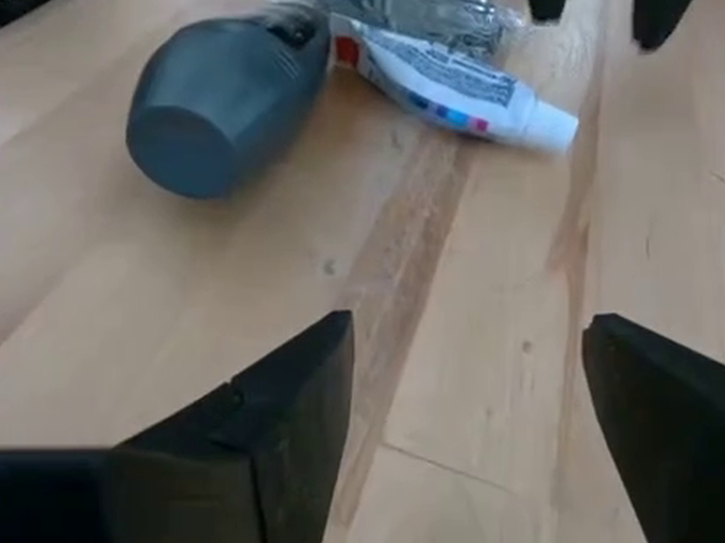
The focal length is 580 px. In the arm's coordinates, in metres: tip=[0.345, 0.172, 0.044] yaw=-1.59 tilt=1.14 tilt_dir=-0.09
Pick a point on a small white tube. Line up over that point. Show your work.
Small white tube: pixel (451, 85)
Spot straight below the gripper: (423, 443)
Offset right in the picture ≈ 0.007 m
Offset up in the picture ≈ 0.124 m
Picture right, in the arm's axes = (cos(yaw), sin(yaw)) = (cos(-1.59), sin(-1.59)) = (-0.019, -1.000)
Picture up, in the arm's axes = (-sin(yaw), cos(yaw)) = (1.000, -0.019)
Move = offset right × picture right + offset up × picture up = 0.007 × (-0.019, -1.000) + 0.124 × (1.000, -0.019) = (0.124, -0.009) m
Goal = tip + move = (0.345, 0.172) + (0.124, -0.009) = (0.469, 0.163) m
Distance to move = √(0.124² + (-0.009)²) = 0.124 m
Lined up already (within 0.02 m)? 0.124 ≥ 0.02, so no
